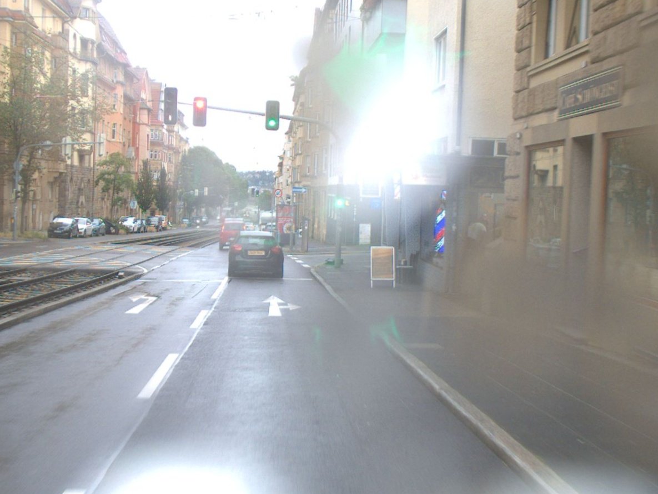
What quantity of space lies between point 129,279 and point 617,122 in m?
16.8

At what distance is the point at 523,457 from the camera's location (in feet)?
19.8

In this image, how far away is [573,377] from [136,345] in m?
5.74

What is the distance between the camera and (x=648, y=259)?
11385 mm

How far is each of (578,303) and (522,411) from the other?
5.95m

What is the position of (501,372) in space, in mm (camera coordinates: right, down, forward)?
(1815, 1264, 9577)

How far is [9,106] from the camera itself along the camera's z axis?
5321 cm

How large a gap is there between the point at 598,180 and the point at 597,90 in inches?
47.0

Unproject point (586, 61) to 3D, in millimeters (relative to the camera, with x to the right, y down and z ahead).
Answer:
(3671, -2521, 12930)

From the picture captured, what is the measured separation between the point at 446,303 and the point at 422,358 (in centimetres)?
928

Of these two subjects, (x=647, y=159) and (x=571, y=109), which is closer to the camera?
(x=647, y=159)

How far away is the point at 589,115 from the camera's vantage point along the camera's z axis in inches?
493

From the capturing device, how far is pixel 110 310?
54.7 feet

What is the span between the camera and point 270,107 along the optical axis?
32.8 meters

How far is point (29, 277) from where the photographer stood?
91.3ft

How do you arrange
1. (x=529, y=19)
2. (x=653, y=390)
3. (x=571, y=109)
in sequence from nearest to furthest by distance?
(x=653, y=390) → (x=571, y=109) → (x=529, y=19)

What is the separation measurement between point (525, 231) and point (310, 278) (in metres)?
14.1

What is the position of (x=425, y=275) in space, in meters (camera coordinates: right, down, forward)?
(2.69, 0.77, 25.16)

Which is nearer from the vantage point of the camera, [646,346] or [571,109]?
[646,346]

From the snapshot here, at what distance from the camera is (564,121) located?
1356cm

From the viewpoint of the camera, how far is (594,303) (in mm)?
12129

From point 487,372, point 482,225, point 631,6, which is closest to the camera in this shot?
point 487,372

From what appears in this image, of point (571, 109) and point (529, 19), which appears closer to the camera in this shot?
point (571, 109)
